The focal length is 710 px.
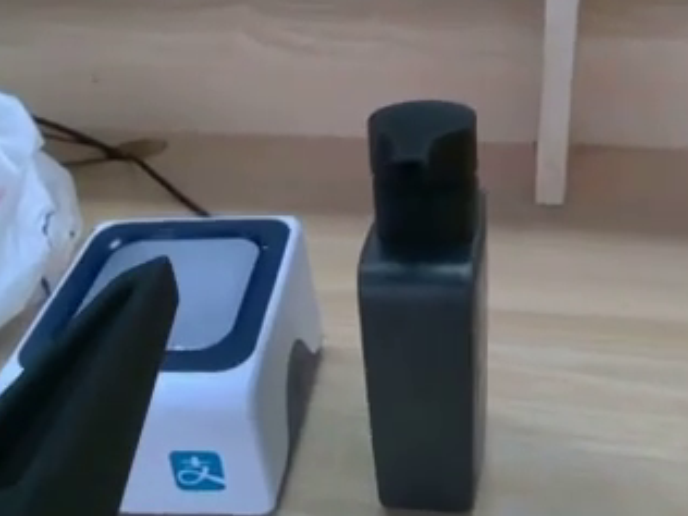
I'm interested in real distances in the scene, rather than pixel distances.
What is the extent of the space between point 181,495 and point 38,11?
504 mm

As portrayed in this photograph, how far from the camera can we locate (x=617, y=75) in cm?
48.5

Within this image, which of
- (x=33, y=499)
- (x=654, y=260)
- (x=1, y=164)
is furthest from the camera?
(x=1, y=164)

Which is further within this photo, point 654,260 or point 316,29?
point 316,29

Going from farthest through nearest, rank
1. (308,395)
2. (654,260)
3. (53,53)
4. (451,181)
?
(53,53) > (654,260) > (308,395) > (451,181)

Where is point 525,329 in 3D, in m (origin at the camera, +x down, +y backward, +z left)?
(0.035, -0.343, -0.090)

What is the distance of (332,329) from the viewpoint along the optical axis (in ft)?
1.172

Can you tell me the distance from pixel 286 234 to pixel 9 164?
223mm

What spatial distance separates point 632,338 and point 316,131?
1.136 ft

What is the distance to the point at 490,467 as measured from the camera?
270 millimetres

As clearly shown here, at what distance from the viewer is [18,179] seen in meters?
0.423

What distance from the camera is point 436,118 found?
195 millimetres

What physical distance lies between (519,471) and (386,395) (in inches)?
3.26

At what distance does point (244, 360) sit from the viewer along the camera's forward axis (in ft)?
0.803

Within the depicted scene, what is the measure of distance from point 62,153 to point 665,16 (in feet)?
1.555

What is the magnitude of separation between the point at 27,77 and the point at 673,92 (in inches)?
21.10

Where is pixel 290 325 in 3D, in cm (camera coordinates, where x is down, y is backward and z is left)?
(2.7, -28.3, 2.0)

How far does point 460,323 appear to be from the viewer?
0.662 feet

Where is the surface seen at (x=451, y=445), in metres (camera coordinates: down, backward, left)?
(0.061, -0.226, -0.035)

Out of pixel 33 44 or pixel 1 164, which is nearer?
pixel 1 164

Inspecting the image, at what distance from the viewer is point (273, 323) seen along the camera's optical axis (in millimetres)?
262

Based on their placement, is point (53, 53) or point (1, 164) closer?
point (1, 164)

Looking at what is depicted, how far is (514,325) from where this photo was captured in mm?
346
